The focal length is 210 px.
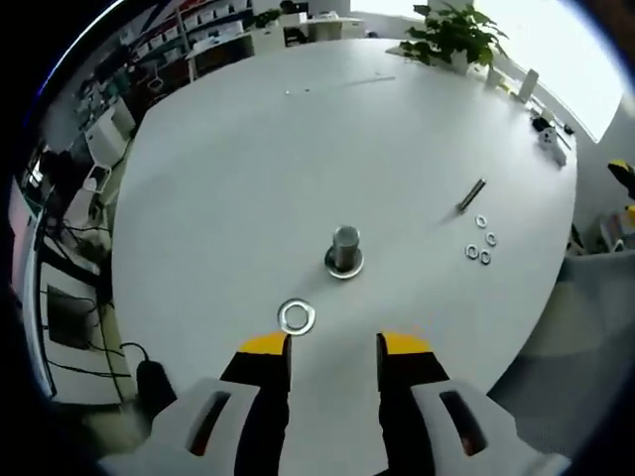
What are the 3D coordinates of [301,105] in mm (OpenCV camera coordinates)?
(-58, -264, 339)

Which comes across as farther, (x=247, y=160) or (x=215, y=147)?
(x=215, y=147)

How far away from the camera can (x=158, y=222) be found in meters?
0.239

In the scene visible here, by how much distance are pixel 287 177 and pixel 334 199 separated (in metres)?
0.073

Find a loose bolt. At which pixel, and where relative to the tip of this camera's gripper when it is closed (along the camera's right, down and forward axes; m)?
(470,194), offset (0.165, -0.106, 0.076)

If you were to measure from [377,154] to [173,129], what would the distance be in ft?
1.610

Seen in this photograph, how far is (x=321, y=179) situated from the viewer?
0.256m

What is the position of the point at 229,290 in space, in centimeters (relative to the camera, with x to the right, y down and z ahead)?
(-10.8, 5.0, 20.1)

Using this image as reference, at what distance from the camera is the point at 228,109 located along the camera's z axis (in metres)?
0.357

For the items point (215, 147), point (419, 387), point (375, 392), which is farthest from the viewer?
point (215, 147)

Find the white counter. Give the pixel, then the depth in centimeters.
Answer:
[258,169], 26.9 centimeters

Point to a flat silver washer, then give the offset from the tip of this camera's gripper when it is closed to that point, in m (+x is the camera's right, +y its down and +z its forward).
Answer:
(296, 317), offset (-0.031, 0.021, 0.066)

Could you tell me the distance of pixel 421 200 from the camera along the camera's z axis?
24.2cm

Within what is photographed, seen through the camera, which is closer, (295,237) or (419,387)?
(419,387)

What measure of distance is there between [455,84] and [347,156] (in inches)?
22.48

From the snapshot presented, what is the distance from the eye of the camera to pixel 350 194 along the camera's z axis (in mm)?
246

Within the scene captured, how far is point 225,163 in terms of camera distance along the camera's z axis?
0.913 feet

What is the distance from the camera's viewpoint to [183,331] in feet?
0.589

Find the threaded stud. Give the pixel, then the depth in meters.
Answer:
[344,249], 0.152 meters

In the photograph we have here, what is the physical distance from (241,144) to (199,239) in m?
0.173

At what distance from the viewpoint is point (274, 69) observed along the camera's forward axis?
1.505 feet
